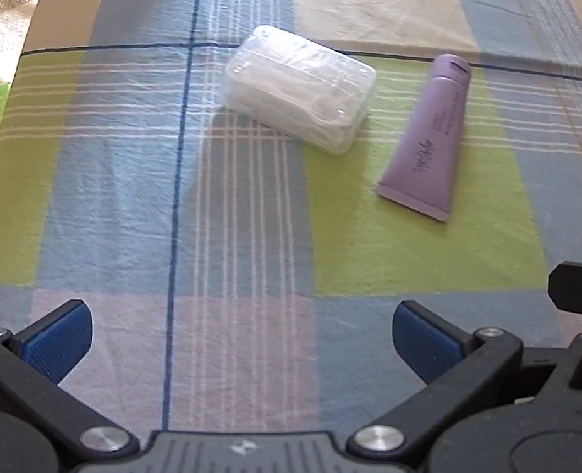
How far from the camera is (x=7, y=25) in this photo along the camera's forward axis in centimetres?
63.5

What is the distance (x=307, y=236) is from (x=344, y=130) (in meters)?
0.06

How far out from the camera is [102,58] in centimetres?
28.8

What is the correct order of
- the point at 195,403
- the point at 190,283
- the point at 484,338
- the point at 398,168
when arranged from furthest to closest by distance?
the point at 398,168 → the point at 190,283 → the point at 195,403 → the point at 484,338

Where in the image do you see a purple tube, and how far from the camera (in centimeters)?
(430, 134), 27.0 centimeters

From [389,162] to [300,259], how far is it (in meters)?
0.08

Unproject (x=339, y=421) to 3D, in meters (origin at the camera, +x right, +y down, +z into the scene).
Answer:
(0.025, 0.090, 0.217)

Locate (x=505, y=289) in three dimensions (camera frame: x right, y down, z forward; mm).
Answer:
(126, 33, 254)

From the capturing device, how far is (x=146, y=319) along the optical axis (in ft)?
0.74

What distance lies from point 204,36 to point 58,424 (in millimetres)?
296

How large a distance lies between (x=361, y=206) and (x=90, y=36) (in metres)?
0.23

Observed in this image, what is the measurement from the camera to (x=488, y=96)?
312mm

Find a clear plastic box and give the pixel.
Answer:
[303, 88]

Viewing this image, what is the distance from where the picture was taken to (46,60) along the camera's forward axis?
0.28 meters

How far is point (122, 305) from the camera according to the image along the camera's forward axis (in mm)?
228

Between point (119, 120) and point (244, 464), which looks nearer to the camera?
point (244, 464)

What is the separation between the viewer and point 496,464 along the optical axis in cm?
5.5

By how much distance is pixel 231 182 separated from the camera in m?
0.26
